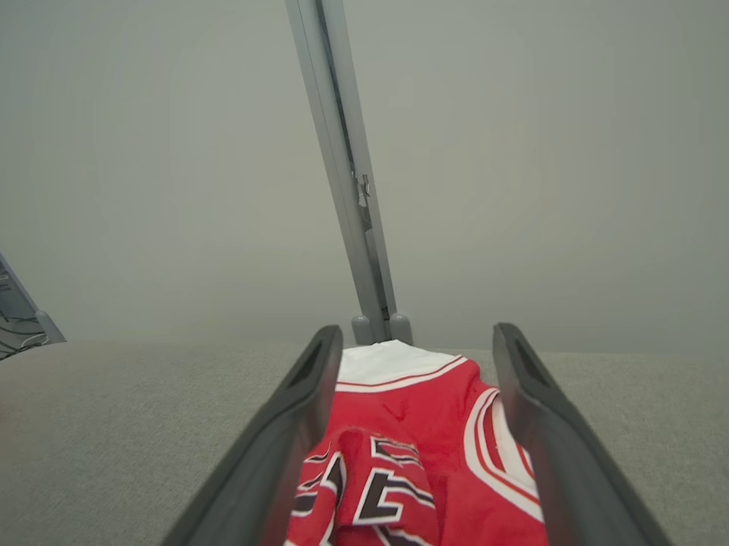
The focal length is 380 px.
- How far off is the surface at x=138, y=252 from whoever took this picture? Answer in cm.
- 82.6 cm.
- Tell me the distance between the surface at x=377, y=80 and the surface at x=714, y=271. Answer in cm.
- 54.6 cm.
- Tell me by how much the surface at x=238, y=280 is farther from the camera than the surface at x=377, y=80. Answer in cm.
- 26.1 cm.
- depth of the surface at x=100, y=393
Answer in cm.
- 43.3 cm.
